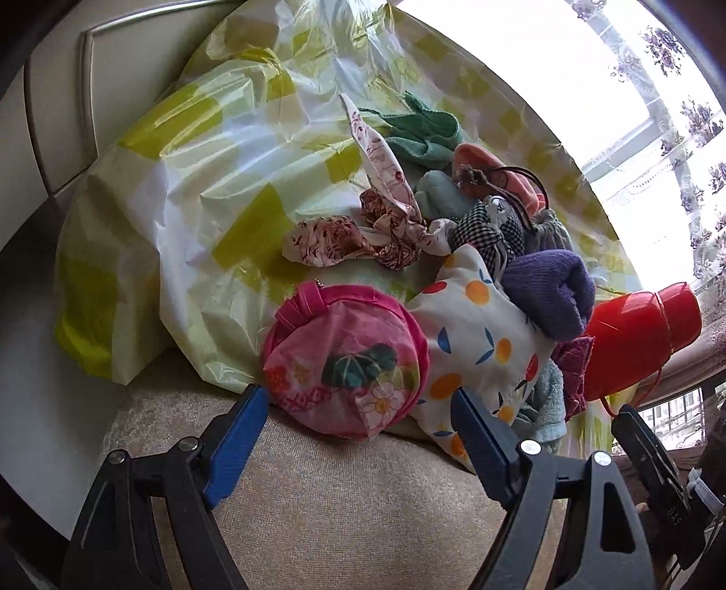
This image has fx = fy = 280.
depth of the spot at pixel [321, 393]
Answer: About 4.5 inches
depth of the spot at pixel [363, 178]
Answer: About 8.8 inches
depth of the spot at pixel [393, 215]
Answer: About 6.7 inches
